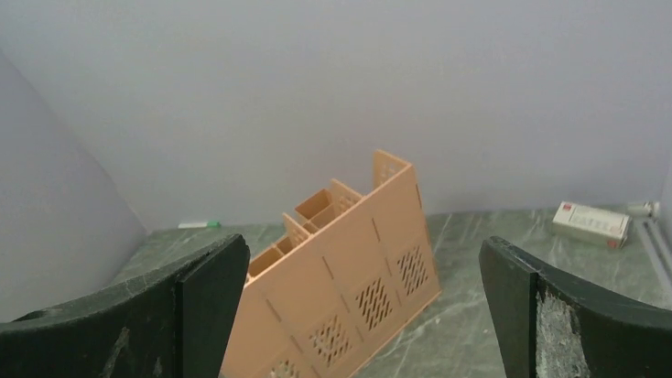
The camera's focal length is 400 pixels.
width (the small box) ... 0.062 metres
the small box depth (from camera) ... 0.685 metres
